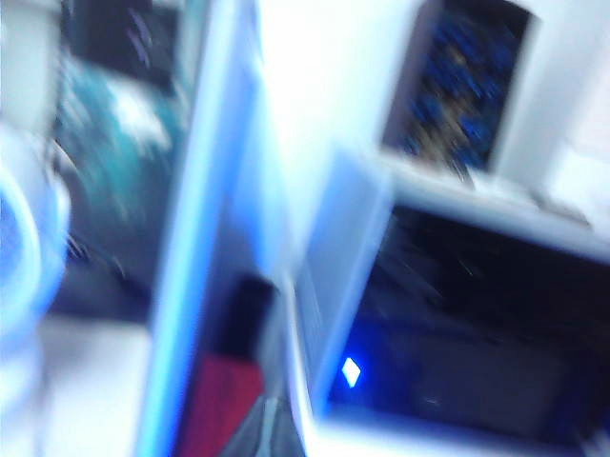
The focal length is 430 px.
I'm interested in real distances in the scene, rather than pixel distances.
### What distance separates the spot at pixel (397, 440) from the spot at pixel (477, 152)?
61.8 centimetres

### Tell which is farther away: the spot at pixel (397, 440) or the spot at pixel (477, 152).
The spot at pixel (477, 152)

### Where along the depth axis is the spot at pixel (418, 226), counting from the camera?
43.0 centimetres

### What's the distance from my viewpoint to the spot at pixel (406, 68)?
85.8 centimetres

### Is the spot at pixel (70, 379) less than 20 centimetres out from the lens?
No

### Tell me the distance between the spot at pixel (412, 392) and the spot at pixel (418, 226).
20.8 centimetres

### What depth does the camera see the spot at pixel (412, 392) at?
50.5 centimetres

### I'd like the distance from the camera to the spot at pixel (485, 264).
46.0 centimetres

